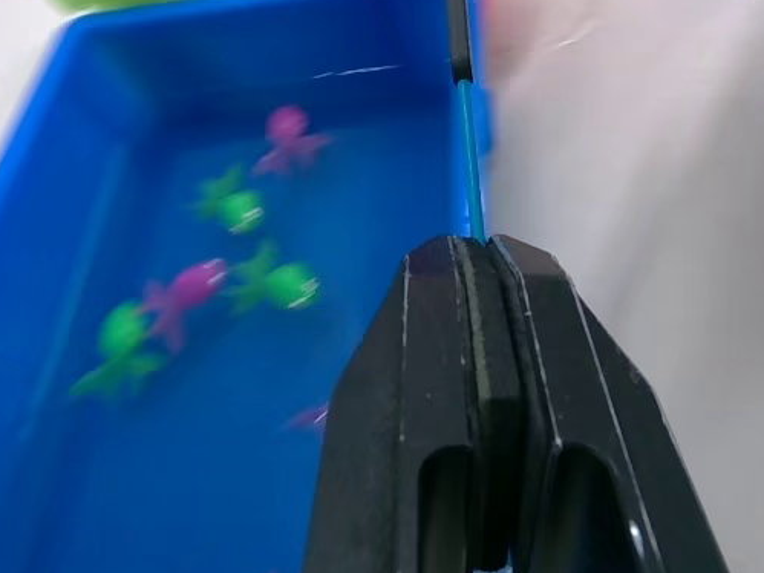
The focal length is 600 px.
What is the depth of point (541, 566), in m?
0.06
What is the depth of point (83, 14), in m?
0.29
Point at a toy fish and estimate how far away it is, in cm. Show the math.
Position in the image: (238, 207)
Edge pixels: (208, 217), (255, 191)
Span in the image = √((255 − 208)² + (217 − 191)²) = 54 px
Actual span ≈ 2.4 cm
Depth = focal length × actual span ÷ span in the image = 600 × 2.4 ÷ 54 = 26.7 cm
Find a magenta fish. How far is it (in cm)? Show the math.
Position in the image: (288, 135)
Edge pixels: (256, 173), (306, 122)
Span in the image = √((306 − 256)² + (173 − 122)²) = 71 px
Actual span ≈ 3.5 cm
Depth = focal length × actual span ÷ span in the image = 600 × 3.5 ÷ 71 = 29.6 cm
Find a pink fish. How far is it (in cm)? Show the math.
Position in the image: (196, 284)
Edge pixels: (152, 334), (198, 264)
Span in the image = √((198 − 152)² + (334 − 264)²) = 84 px
Actual span ≈ 3.2 cm
Depth = focal length × actual span ÷ span in the image = 600 × 3.2 ÷ 84 = 22.9 cm
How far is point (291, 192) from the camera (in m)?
0.27
